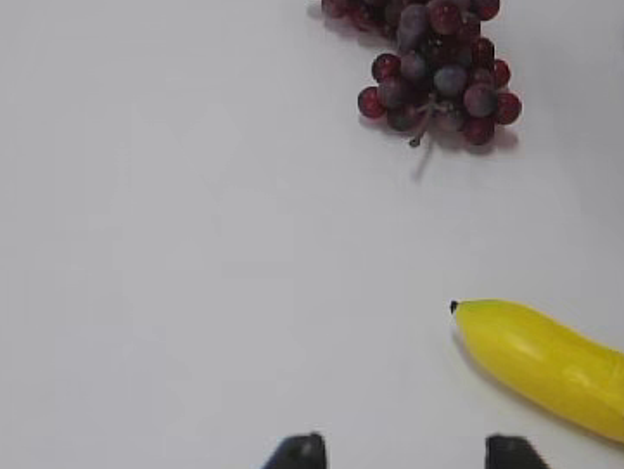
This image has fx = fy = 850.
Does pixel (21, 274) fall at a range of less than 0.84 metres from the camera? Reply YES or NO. YES.
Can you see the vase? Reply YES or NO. NO.
